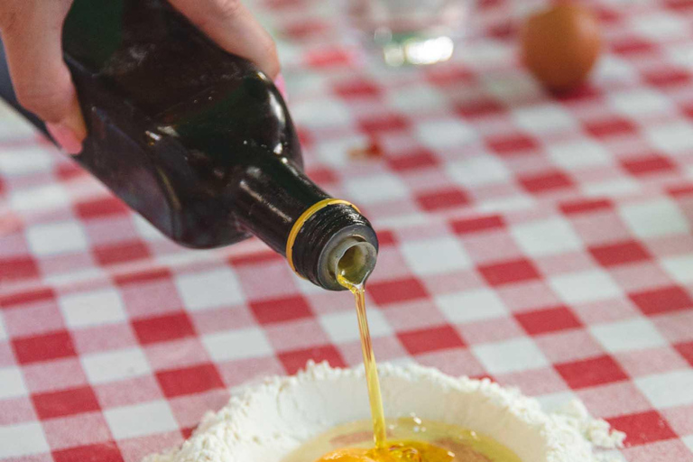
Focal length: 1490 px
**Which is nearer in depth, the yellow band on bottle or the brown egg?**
the yellow band on bottle

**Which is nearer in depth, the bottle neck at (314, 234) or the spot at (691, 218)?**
the bottle neck at (314, 234)

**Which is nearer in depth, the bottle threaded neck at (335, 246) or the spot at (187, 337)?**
the bottle threaded neck at (335, 246)

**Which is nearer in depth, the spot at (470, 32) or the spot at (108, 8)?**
the spot at (108, 8)

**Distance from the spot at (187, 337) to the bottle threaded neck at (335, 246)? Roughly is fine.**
around 14 cm

